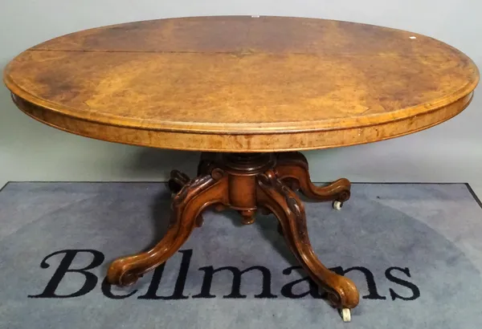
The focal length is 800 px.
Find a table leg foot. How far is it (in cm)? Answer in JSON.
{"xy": [302, 242], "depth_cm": 258.9}
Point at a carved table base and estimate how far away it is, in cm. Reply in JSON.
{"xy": [247, 198], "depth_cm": 263.1}
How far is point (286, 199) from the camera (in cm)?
257.6
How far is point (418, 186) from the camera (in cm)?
329.8
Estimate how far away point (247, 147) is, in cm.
199.2
